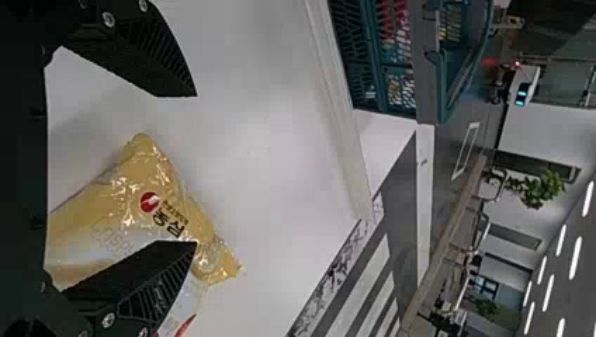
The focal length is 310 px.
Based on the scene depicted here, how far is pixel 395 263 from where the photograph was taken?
4.08m

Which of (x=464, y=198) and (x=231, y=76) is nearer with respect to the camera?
(x=231, y=76)

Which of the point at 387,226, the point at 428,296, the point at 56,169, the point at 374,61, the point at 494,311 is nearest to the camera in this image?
the point at 56,169

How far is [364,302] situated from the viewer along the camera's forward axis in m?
3.51

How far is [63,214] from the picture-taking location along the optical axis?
221 millimetres

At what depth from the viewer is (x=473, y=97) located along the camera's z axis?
511.5 centimetres

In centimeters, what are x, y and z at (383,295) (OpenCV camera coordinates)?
(107.5, 172.6, 407.8)

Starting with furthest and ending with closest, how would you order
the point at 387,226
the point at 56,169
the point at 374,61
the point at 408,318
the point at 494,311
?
the point at 494,311 → the point at 408,318 → the point at 387,226 → the point at 374,61 → the point at 56,169

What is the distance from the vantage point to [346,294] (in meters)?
2.96

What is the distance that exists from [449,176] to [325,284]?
385.0 cm

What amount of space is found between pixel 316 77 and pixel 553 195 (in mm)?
8818

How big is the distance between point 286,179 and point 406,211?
3.68 metres

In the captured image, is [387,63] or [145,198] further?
[387,63]

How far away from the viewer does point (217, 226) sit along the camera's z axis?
37.3 centimetres

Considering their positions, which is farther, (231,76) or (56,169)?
(231,76)

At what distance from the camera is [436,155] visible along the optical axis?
13.844ft

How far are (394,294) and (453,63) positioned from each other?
4678 millimetres

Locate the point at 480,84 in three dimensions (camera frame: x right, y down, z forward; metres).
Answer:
(3.103, -1.444, 5.310)

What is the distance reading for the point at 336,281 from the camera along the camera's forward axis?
2.68 m

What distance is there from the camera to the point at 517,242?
12654 millimetres

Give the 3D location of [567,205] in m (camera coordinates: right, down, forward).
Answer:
(8.963, 1.310, 10.261)

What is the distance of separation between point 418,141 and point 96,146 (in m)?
3.46

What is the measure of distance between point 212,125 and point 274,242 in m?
0.22
